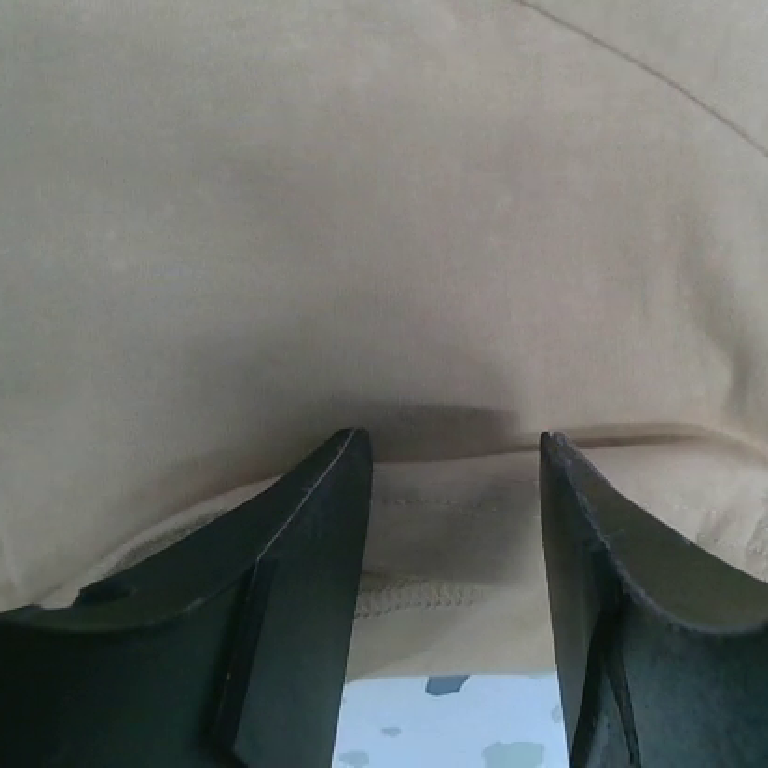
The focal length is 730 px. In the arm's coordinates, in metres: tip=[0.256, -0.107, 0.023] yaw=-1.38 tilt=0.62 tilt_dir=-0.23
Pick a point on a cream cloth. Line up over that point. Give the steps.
Cream cloth: at (453, 163)
Where the gripper would land: (440, 424)
Error right in the picture ≈ 0.003 m
Error up in the picture ≈ 0.056 m
Picture right, in the arm's axes = (cos(yaw), sin(yaw)) = (cos(-1.38), sin(-1.38)) = (0.190, -0.982)
Picture up, in the arm's axes = (-sin(yaw), cos(yaw)) = (0.982, 0.190)
Move = error right · picture right + error up · picture up = 0.003 · (0.190, -0.982) + 0.056 · (0.982, 0.190) = (0.056, 0.008) m
Goal = tip + move = (0.256, -0.107) + (0.056, 0.008) = (0.312, -0.099) m
Distance to move = √(0.056² + 0.008²) = 0.057 m
Lined up before moving (within 0.02 m)? 0.057 ≥ 0.02, so no
